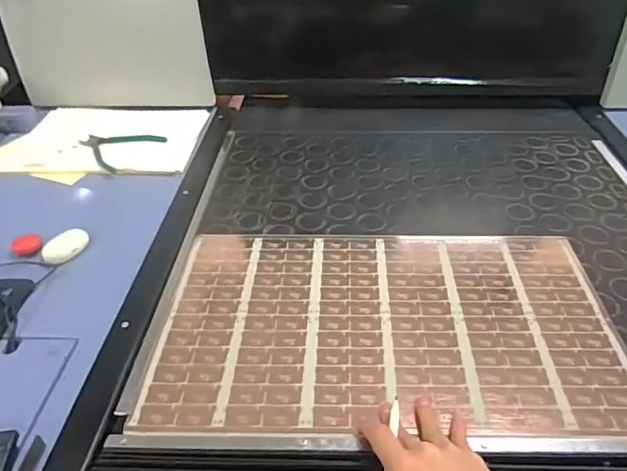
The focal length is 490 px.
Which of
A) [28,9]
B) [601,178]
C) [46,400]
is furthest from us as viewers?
[28,9]

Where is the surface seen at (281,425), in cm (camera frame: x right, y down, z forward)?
(-3.0, 18.1, 46.5)

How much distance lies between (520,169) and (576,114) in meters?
0.26

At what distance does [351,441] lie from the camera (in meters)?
0.45

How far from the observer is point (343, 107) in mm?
978

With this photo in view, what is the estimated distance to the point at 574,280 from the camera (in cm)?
58.9

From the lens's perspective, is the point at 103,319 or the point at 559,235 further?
the point at 559,235

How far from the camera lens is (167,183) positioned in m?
0.80

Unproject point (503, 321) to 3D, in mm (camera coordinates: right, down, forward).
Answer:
(219, 98, 550)

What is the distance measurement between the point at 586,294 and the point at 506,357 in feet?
0.50

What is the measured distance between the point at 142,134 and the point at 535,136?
713 millimetres

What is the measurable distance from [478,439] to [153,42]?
0.91 metres

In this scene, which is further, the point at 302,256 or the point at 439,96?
the point at 439,96

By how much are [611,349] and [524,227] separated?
21.6cm

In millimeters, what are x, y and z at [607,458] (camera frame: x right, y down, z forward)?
(270, 204, 430)

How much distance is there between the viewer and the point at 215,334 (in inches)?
21.98

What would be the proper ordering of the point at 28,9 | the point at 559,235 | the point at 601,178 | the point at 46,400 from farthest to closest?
the point at 28,9 → the point at 601,178 → the point at 559,235 → the point at 46,400

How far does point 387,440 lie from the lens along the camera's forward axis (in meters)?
0.40

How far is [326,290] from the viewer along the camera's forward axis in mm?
603

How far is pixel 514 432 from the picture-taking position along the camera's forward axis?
44.7 centimetres

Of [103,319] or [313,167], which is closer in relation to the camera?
[103,319]

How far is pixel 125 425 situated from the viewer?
1.555ft

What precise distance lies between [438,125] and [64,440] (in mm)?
750
